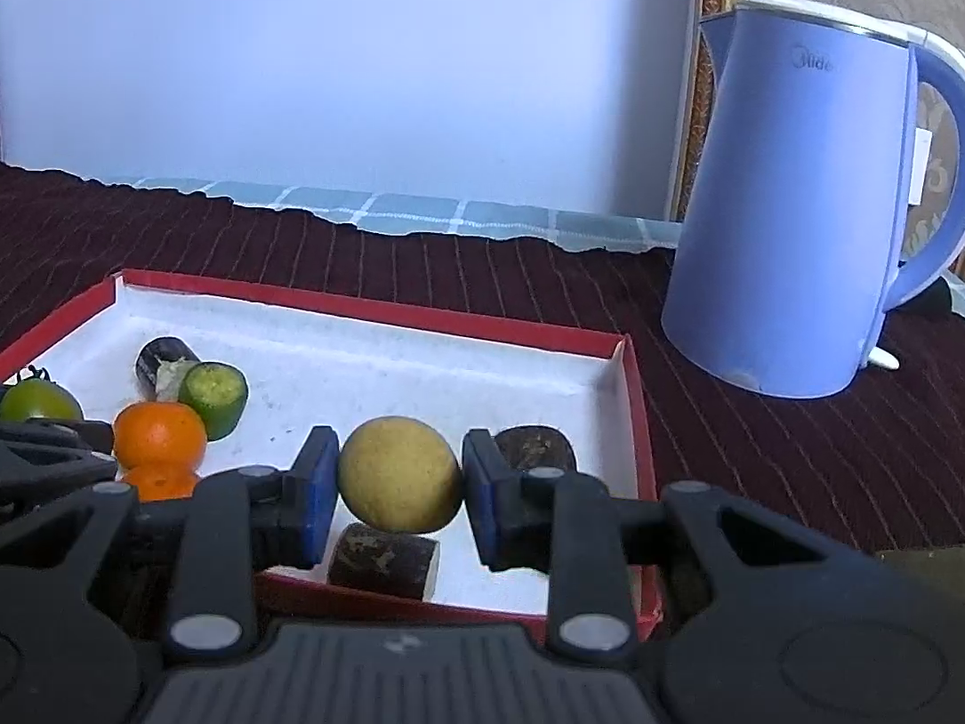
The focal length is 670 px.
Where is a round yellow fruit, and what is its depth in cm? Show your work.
Position in the image: (401, 480)
Edge pixels: (400, 416), (400, 532)
Apparent span = 532 - 416 = 116 px
Actual span ≈ 2.4 cm
Distance = focal length × actual span / apparent span = 670 × 2.4 / 116 = 13.9 cm
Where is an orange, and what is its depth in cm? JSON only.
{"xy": [148, 432], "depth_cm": 26.2}
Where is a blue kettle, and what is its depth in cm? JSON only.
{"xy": [786, 276], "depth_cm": 33.9}
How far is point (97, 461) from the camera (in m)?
0.151
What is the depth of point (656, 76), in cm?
75.4
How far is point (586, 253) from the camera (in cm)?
53.5
